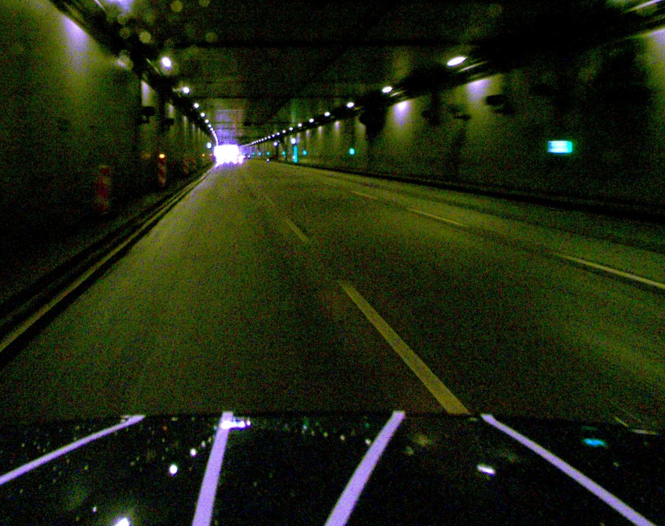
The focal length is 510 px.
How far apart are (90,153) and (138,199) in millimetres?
5516

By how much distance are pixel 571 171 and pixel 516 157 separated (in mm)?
2755

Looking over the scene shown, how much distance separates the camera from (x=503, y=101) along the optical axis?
1807 cm

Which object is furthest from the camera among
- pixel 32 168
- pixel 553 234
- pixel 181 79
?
pixel 181 79

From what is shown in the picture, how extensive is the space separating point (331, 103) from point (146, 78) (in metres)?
22.2

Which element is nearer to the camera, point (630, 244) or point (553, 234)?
point (630, 244)

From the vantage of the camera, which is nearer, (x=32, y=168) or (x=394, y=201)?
(x=32, y=168)

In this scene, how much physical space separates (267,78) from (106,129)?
41.2 ft

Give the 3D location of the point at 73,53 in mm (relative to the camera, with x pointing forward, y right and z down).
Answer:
(8806, -5146, -4094)

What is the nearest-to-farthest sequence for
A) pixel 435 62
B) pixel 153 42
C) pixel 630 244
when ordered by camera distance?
1. pixel 630 244
2. pixel 153 42
3. pixel 435 62

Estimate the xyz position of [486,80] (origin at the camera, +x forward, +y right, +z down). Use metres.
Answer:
(19.11, 5.52, -6.69)

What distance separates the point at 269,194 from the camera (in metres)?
18.5

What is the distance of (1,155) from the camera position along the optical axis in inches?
240

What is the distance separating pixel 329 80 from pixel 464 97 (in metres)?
6.85

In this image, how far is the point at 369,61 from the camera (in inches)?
764

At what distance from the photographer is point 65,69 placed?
832cm

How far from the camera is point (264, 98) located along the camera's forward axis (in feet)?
104

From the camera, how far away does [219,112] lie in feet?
133

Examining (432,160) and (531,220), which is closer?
(531,220)

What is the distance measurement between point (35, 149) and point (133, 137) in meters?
8.07

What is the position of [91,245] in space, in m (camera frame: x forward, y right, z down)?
(8.27, -4.17, -0.23)

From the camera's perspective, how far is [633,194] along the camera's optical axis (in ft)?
43.6

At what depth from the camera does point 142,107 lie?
16.0m
